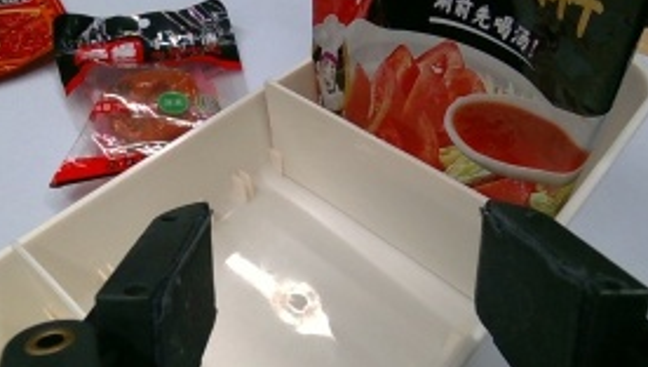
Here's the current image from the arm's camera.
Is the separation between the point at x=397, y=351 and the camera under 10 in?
yes
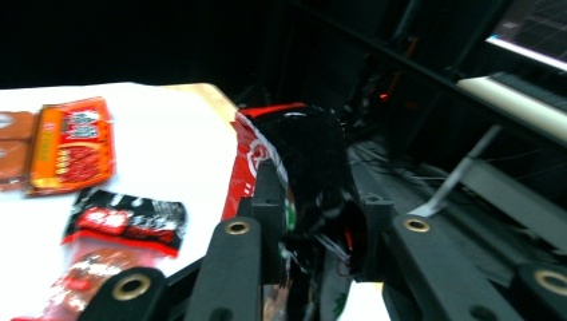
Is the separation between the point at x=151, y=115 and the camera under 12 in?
no
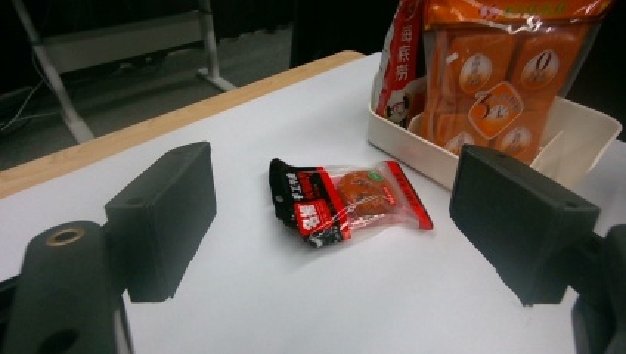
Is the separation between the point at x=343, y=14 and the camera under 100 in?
yes
